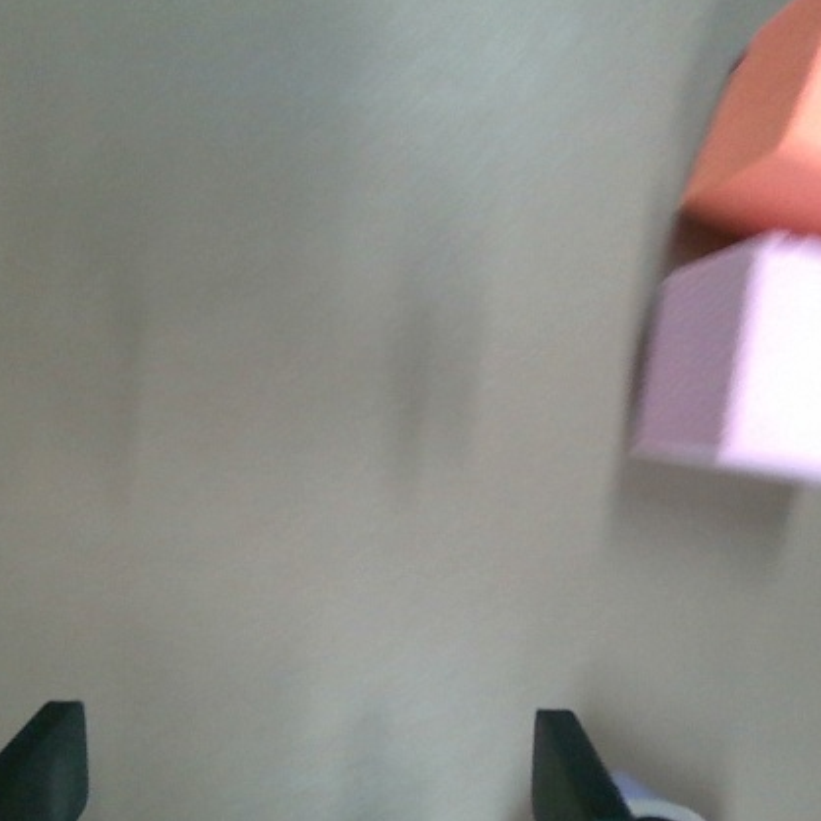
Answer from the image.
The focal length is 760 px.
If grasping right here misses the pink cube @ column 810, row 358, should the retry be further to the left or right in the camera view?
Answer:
Right
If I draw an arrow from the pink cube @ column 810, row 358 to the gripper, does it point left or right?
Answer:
Left
